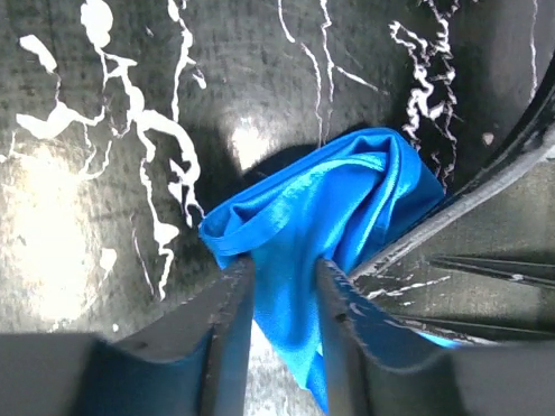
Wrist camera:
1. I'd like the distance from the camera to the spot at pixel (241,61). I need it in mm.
148 mm
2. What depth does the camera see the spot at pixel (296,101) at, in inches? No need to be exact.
6 in
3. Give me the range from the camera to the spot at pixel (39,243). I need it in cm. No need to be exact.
15 cm
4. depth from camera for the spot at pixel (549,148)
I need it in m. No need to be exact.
0.11 m
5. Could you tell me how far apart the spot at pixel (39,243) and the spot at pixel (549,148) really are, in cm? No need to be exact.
15 cm
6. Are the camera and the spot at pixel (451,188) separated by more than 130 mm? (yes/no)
yes
